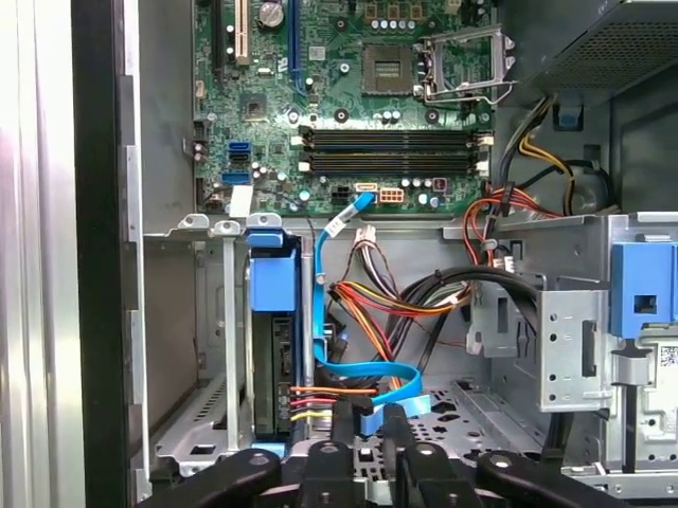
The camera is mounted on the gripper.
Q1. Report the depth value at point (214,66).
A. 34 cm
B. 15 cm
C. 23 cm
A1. A. 34 cm

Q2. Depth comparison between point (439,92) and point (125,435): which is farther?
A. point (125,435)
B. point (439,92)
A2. B. point (439,92)

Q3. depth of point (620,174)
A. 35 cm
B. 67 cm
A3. A. 35 cm

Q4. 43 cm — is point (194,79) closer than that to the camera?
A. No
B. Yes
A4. B. Yes

